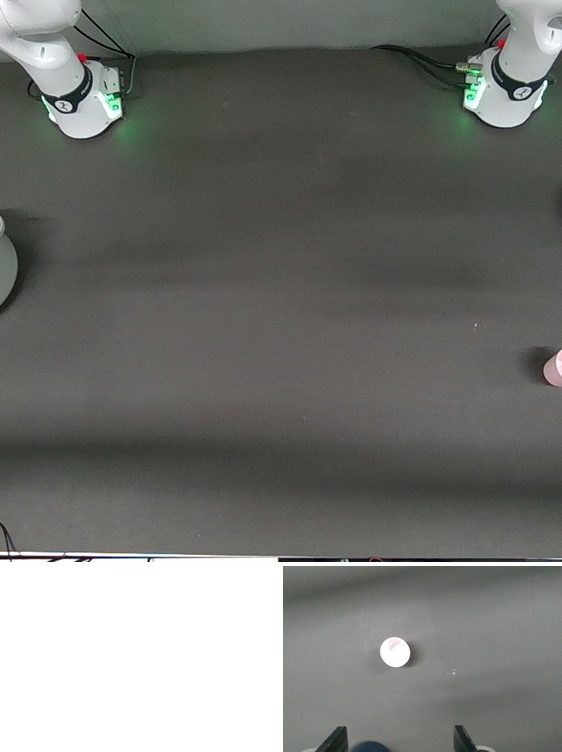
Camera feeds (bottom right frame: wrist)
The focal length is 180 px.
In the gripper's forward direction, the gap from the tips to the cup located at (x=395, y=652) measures 39cm.
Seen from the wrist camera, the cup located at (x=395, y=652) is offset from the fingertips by 4cm left.
